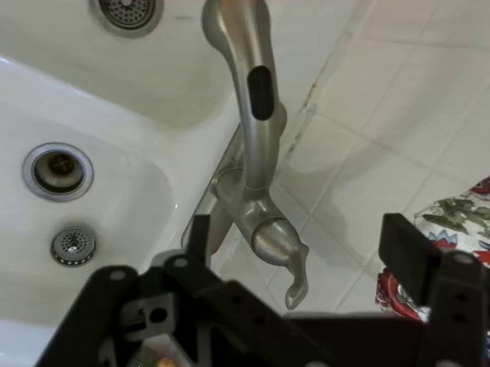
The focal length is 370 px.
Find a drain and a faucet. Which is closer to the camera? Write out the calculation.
Drain: at (74, 241), depth ≈ 69.9 cm
Faucet: at (235, 18), depth ≈ 27.0 cm
Compare the depths: 27.0 < 69.9
Closer to the camera: faucet
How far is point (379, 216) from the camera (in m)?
0.368
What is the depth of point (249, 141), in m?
0.324
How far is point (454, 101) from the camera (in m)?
0.335
